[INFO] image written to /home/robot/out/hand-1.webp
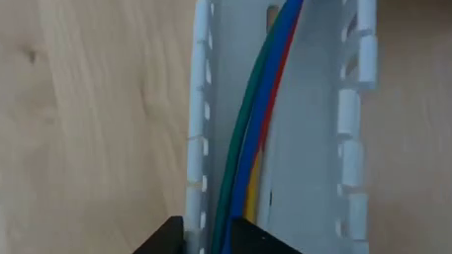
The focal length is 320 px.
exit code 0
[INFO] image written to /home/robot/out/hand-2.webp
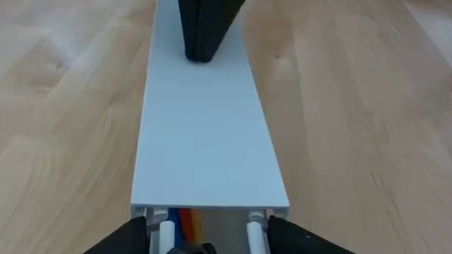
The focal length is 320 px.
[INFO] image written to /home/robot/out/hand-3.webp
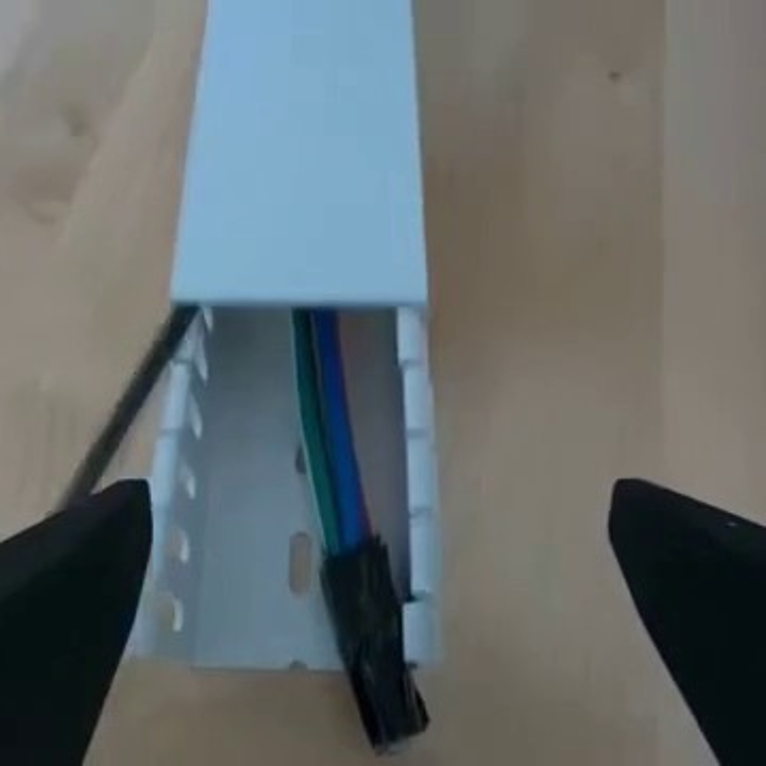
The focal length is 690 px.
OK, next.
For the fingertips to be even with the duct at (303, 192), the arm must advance 5.4 centimeters.
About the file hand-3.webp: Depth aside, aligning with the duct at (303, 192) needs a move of 1.5 centimeters to the left and 4.5 centimeters up.
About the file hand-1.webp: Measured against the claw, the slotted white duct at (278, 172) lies right.
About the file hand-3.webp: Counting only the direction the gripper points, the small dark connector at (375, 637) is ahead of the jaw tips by 2.1 centimeters.
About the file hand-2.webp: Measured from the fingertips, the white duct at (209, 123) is 4.4 centimeters away.
